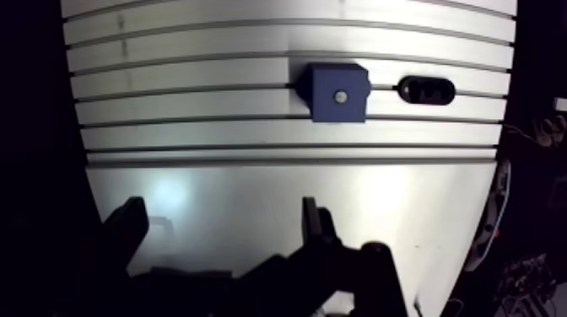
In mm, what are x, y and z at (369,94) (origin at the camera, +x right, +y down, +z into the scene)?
(142, -115, 490)

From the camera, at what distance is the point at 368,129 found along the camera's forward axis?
516mm

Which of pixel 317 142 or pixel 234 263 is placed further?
pixel 234 263

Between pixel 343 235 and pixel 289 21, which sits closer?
pixel 289 21

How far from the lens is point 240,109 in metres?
0.503

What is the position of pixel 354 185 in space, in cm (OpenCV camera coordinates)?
(12.9, 3.2, 55.0)

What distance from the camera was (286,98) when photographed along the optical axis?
49.5cm

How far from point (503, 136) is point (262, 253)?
5.452 ft

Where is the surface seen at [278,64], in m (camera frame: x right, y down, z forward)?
(-0.002, -0.155, 0.471)

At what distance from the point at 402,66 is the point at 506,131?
1546 mm

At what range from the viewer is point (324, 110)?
0.431 meters

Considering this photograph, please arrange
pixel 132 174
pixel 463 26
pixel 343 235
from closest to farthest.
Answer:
pixel 463 26 → pixel 132 174 → pixel 343 235

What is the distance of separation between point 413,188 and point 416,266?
8.08 inches

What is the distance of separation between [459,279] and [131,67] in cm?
239.2

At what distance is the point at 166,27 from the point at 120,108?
0.160 metres

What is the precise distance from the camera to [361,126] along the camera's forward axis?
1.686ft

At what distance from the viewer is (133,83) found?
48.0 cm

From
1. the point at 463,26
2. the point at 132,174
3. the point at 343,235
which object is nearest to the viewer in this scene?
the point at 463,26

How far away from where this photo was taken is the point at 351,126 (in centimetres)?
51.4

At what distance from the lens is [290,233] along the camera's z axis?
0.590m

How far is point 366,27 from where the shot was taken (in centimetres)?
44.3

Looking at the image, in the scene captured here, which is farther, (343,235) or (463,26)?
(343,235)

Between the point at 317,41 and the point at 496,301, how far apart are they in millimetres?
2407
